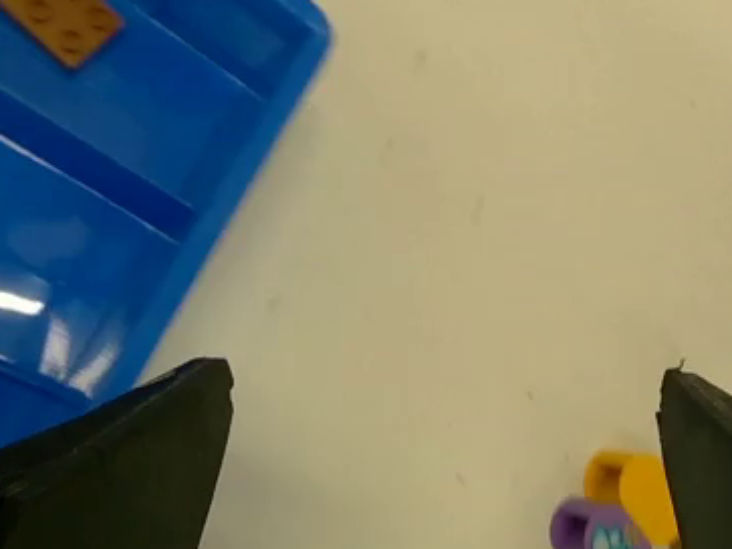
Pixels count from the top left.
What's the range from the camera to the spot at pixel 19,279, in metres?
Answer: 0.335
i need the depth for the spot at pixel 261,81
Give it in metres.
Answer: 0.358
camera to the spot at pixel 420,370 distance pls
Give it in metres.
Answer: 0.422
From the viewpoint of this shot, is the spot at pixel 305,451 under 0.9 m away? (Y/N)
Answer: Y.
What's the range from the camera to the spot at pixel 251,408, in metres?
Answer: 0.380
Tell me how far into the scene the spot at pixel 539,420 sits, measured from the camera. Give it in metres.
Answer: 0.456
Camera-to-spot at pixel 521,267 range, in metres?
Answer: 0.459
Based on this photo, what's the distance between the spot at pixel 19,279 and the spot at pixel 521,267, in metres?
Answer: 0.260
